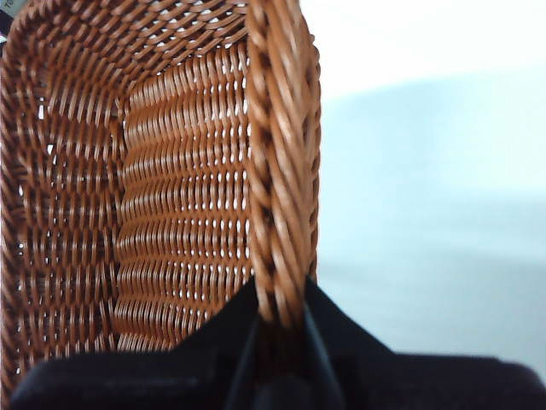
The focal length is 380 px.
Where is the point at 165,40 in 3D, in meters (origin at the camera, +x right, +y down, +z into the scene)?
(-0.064, -0.091, 0.216)

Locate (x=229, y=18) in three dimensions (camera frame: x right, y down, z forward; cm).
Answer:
(-2.5, -9.5, 19.7)

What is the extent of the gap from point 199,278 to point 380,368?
0.159 m

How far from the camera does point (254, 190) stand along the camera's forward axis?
0.101m

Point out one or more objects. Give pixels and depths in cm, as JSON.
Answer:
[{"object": "brown wicker basket", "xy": [171, 196], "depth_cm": 22.4}]

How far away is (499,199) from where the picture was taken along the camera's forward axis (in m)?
0.277

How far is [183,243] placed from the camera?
214 mm

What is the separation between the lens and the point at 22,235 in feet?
0.716

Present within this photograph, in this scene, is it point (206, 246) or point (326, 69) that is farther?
point (326, 69)

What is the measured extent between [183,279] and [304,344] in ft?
0.436

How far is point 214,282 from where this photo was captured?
0.197 m

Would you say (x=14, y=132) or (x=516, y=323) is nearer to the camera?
(x=14, y=132)

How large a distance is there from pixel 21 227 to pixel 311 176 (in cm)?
19.0

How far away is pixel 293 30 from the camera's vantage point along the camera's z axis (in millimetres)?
103

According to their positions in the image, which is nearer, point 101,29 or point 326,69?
point 101,29

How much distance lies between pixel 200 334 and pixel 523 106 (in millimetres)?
307

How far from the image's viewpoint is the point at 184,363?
56mm

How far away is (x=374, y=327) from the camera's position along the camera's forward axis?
0.290m
